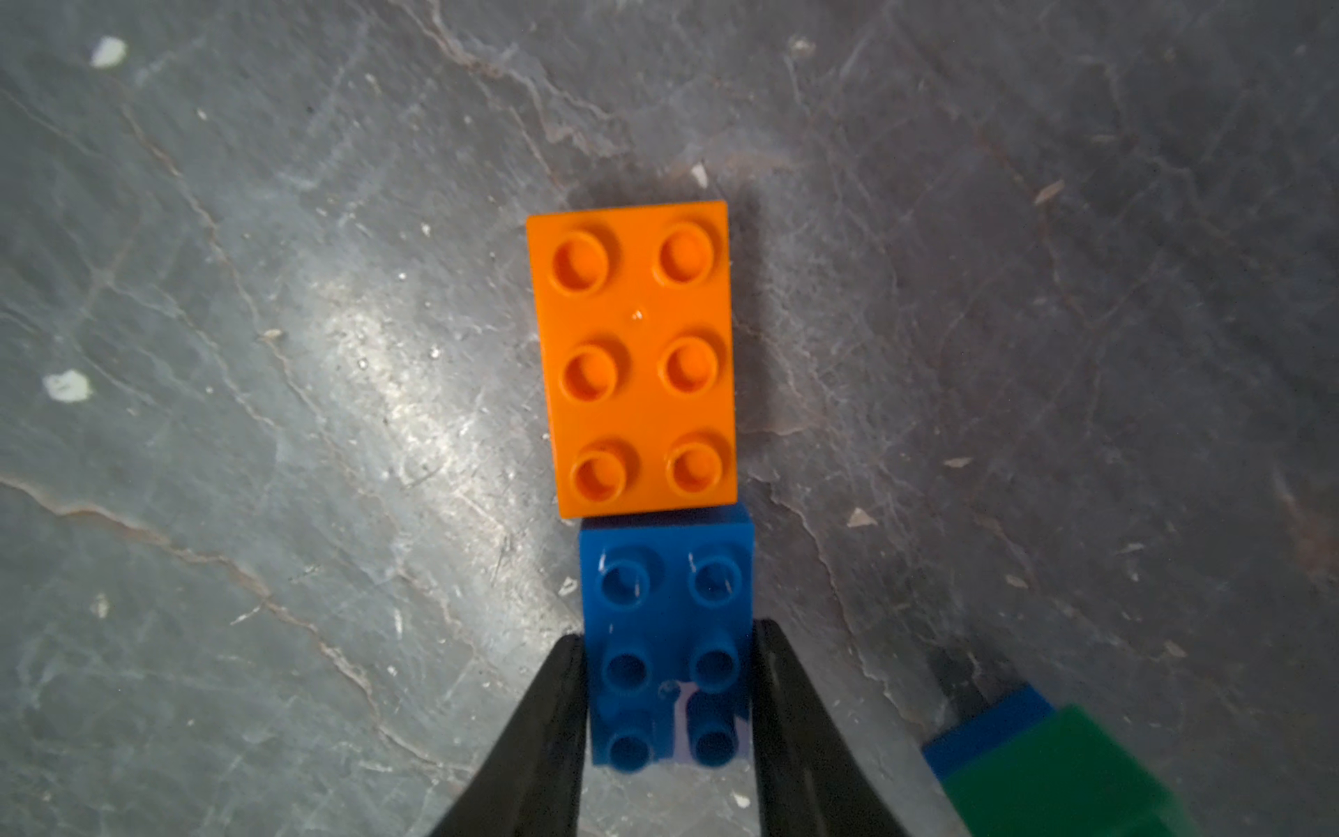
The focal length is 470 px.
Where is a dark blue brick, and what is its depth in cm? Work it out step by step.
Pixel: (671, 580)
Edges: (584, 643), (752, 634)
Span in the image = sqrt((752 - 584)**2 + (643 - 634)**2) = 168 px
Real span ~ 3.1 cm
Distance from the camera = focal length * real span / span in the image = 470 * 3.1 / 168 = 8.7 cm
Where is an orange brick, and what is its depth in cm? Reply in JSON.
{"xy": [637, 356], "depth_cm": 7.7}
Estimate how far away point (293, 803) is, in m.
0.115
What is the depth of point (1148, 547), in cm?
11.0
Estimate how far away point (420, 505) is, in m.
0.101
